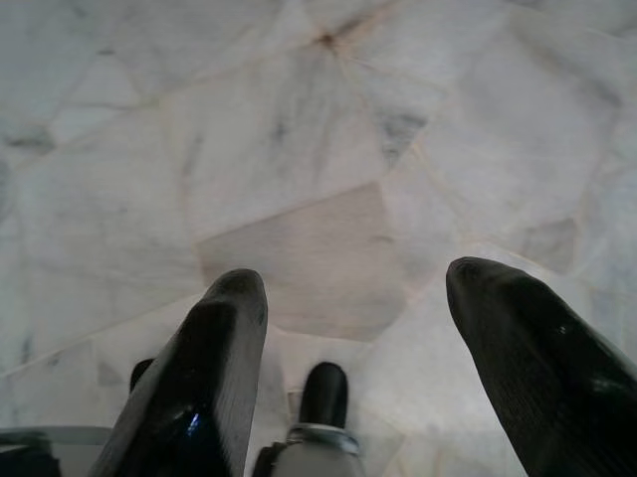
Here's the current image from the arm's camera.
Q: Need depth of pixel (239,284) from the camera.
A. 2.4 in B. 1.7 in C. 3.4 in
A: C
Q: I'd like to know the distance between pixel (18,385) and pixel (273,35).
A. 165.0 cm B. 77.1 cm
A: B
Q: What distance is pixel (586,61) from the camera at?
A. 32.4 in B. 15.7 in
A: A
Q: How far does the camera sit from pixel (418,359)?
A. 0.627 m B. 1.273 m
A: A
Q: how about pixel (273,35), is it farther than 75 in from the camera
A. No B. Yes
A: A
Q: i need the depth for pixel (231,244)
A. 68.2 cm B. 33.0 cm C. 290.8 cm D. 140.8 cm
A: A
